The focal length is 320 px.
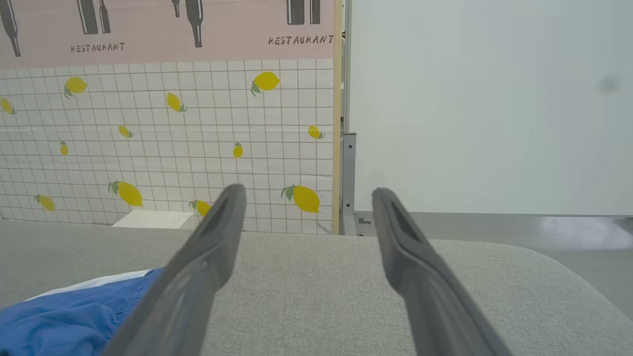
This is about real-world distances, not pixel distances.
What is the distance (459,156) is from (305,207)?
530 millimetres

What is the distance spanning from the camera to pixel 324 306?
13.42 inches

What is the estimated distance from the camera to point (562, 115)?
1007 mm

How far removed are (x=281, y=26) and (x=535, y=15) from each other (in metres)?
0.723

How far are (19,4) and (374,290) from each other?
3.964 ft

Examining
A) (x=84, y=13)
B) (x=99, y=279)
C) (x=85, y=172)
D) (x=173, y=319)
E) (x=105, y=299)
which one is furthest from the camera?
(x=85, y=172)

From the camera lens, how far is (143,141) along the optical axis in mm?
961

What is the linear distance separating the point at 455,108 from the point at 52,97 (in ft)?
4.115

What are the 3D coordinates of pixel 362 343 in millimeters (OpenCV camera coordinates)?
(41, 148, 295)

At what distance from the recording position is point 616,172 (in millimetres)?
1060

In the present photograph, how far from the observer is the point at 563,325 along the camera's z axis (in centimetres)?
32.9

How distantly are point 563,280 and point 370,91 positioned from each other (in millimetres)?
735

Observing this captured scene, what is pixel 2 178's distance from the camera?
3.445 feet

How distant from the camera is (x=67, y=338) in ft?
0.673

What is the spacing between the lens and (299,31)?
830 mm

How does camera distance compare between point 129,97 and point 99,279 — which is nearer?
point 99,279

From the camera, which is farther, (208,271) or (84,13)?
(84,13)

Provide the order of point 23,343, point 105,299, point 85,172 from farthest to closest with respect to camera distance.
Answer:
point 85,172
point 105,299
point 23,343

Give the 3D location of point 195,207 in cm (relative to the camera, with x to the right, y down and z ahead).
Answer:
(-39.2, 9.6, 102.7)

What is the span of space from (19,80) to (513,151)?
5.172ft

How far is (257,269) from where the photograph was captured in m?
0.401

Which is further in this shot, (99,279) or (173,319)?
(99,279)

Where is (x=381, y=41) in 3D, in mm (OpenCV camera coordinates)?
(195, -410, 959)
